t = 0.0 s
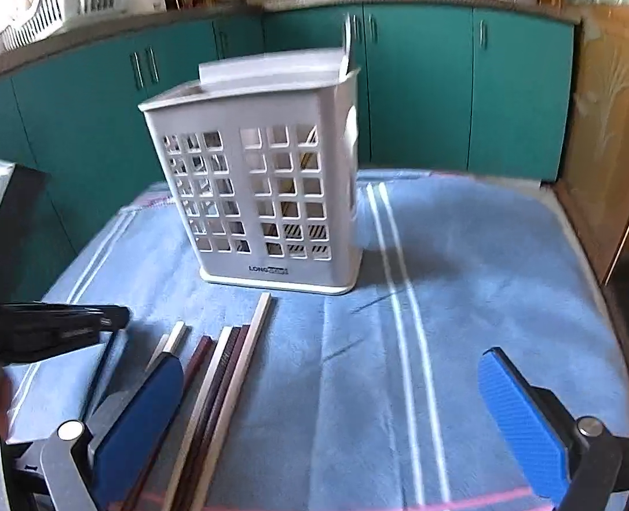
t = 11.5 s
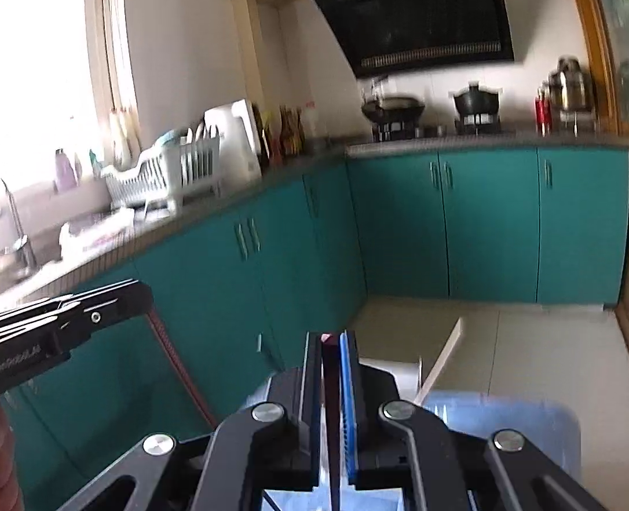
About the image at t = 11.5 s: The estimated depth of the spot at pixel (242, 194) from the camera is 98 cm.
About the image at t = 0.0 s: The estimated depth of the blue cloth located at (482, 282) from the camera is 26 cm.
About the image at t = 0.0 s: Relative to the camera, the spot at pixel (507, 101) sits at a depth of 115 cm.
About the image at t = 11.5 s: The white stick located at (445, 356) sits 31 cm from the camera.
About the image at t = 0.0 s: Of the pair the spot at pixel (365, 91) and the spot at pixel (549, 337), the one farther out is the spot at pixel (365, 91).
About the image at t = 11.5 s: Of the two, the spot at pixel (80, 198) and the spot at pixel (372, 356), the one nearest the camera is the spot at pixel (80, 198).
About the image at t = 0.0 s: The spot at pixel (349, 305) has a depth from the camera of 26 cm.
